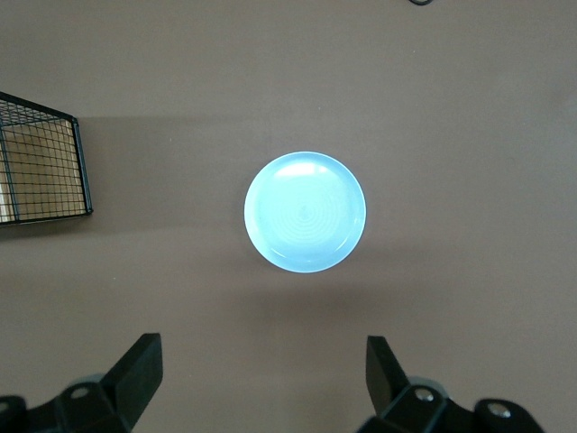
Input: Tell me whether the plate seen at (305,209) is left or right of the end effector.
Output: Looks like right.
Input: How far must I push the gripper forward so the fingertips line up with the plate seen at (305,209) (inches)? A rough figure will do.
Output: Around 15 inches forward.
